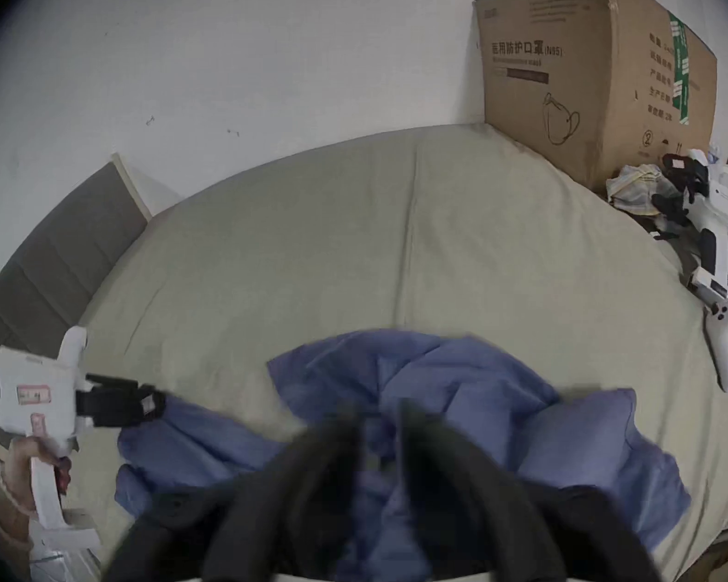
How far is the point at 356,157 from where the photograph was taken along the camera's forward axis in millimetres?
652

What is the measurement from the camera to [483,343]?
209 mm

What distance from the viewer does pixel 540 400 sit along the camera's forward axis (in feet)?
0.542

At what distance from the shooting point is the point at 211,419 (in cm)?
22.1

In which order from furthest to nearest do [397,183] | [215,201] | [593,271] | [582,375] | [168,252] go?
[215,201] > [168,252] > [397,183] > [593,271] > [582,375]

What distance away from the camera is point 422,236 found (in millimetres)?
347

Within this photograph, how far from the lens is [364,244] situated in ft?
1.195

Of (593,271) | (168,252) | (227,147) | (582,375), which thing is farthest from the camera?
(227,147)

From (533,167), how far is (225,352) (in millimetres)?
657

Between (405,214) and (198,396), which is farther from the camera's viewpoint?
(405,214)

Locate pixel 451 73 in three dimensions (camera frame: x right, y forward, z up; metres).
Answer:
(0.288, 0.662, 0.755)

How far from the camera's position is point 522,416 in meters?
0.166

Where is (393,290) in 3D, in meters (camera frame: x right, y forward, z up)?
(0.033, 0.293, 0.001)

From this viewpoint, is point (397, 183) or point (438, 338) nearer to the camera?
point (438, 338)

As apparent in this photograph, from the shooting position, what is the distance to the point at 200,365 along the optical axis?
0.280 m

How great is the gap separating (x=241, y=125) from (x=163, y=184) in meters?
0.462

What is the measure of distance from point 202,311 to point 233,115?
797 millimetres

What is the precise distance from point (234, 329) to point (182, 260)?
313mm

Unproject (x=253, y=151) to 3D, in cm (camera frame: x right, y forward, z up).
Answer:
(-41.9, 84.3, 52.1)

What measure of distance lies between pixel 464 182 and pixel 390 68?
0.592m

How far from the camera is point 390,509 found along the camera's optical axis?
0.137 metres

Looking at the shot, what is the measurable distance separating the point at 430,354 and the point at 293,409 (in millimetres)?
132

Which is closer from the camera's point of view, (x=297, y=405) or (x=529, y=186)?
(x=297, y=405)
